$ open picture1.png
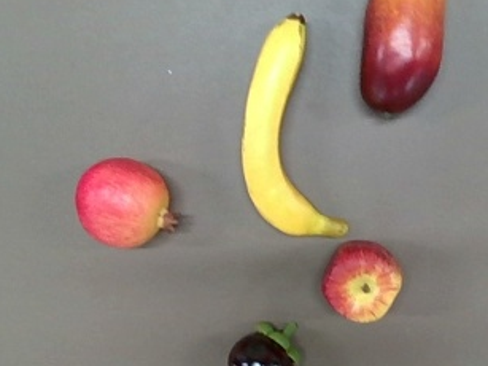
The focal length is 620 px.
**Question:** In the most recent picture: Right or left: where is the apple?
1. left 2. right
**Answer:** 2

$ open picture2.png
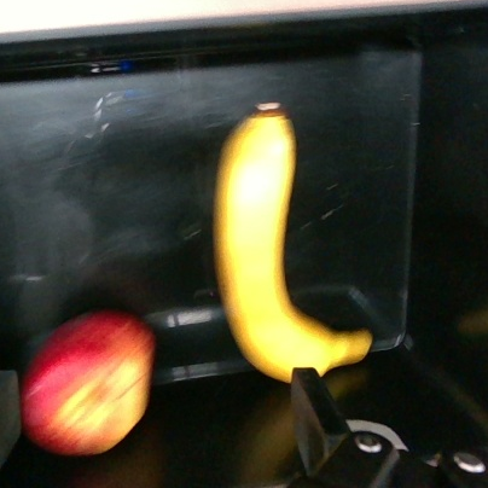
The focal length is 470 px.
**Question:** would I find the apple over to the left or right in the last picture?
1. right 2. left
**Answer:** 2

